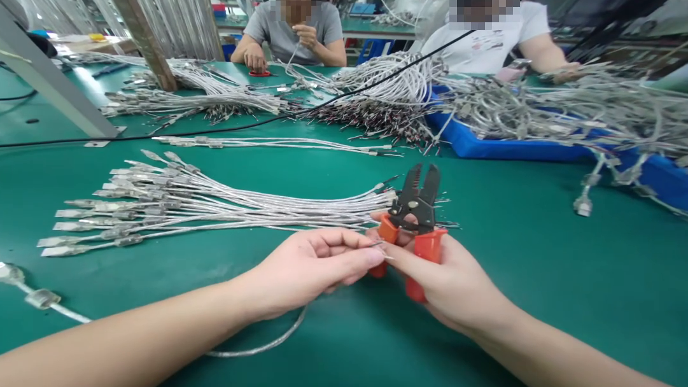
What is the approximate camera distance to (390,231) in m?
0.219

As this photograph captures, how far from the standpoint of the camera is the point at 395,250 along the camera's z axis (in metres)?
0.201

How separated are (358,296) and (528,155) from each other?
0.499 metres

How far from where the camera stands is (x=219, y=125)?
1.409 feet

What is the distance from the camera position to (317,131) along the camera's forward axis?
1.666 ft

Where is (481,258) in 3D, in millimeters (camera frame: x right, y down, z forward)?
(223, 146, 413)

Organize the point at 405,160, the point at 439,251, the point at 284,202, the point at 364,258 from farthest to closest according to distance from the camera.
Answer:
the point at 405,160 > the point at 284,202 > the point at 439,251 > the point at 364,258

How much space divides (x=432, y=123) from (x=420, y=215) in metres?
0.498

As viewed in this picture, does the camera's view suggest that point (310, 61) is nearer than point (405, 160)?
No

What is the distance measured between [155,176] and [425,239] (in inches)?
15.54

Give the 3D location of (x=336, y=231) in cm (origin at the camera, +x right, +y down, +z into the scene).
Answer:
(-0.9, 4.9, 19.5)

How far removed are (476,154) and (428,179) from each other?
377 mm

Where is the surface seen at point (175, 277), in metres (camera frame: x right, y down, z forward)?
(-0.212, 0.144, 0.209)

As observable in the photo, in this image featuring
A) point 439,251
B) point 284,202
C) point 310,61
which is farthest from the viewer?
point 310,61

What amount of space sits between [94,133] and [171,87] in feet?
1.138

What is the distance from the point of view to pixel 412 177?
203mm

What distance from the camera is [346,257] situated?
16.7 centimetres

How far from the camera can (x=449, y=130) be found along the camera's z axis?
549 mm

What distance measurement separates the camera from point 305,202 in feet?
1.025

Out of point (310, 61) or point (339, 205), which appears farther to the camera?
point (310, 61)

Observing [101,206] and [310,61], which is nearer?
[101,206]

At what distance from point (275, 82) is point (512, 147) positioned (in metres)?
0.776

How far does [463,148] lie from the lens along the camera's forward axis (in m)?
0.506
